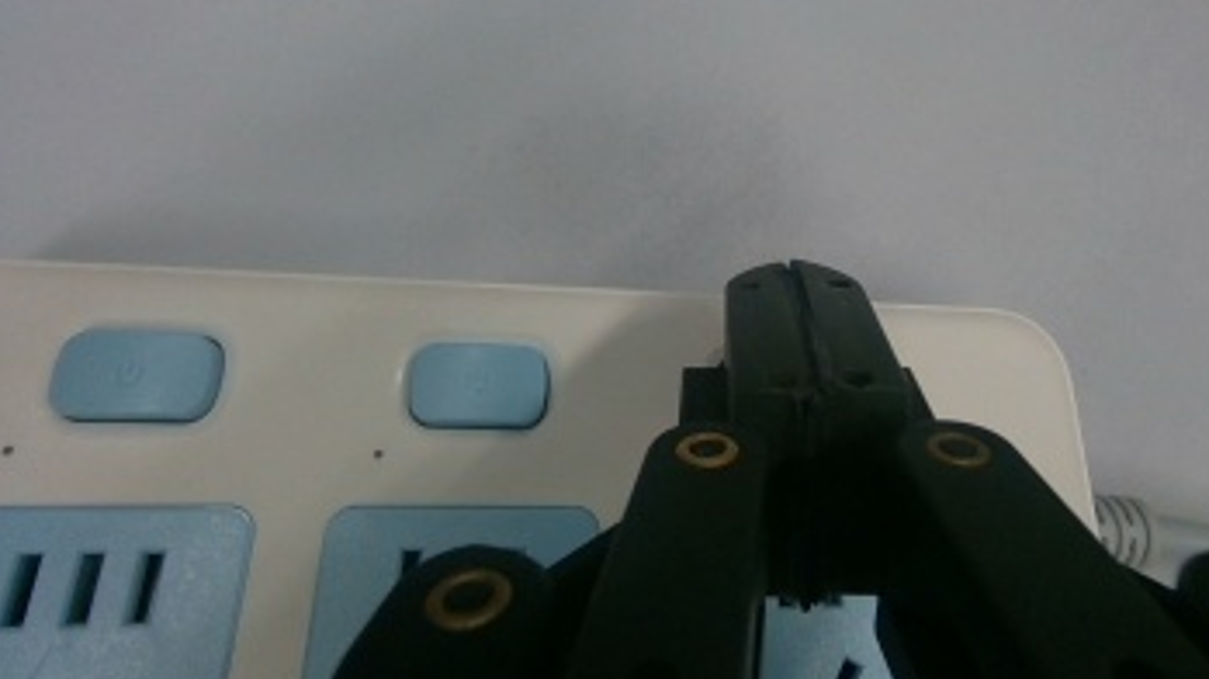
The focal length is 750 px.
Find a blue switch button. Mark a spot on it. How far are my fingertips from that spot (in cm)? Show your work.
Where the fingertips would meet: at (781, 331), depth ≈ 11.4 cm
Blue switch button: at (479, 386), depth ≈ 10.2 cm
Ahead = object depth - fingertip depth = 10.2 - 11.4 = -1.2 cm
Right of the fingertips ≈ -4.2 cm
Down from the fingertips ≈ 0.7 cm
Straight-line distance = sqrt(ahead^2 + right^2 + down^2) = sqrt((-1.2)^2 + (-4.2)^2 + 0.7^2) = 4.4 cm
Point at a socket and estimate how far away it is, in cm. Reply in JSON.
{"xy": [368, 549], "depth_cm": 9.4}
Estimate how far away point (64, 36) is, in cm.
14.0
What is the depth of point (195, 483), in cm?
9.3
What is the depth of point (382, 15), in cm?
15.4
